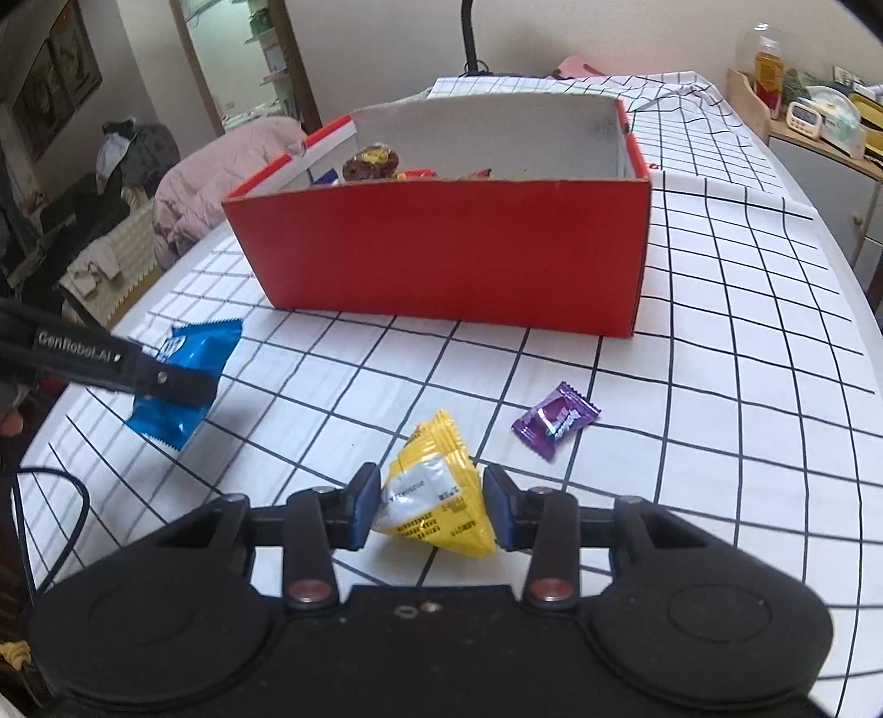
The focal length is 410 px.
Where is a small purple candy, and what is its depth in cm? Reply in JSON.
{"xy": [562, 412], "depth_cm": 20.3}
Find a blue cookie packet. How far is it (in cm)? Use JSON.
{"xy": [203, 347], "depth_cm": 20.8}
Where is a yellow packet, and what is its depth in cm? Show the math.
Location: (430, 497)
Opposite edges: (431, 544), (459, 437)
Span in pixels = sqrt((459 - 431)^2 + (544 - 437)^2) = 111 px
Physical span: about 3.9 cm
Distance from the camera = focal length * physical span / span in pixels = 410 * 3.9 / 111 = 14.4 cm
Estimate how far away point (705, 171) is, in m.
0.388
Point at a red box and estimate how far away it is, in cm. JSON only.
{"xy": [544, 245], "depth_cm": 20.3}
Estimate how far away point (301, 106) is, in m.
2.345
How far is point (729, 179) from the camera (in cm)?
36.9
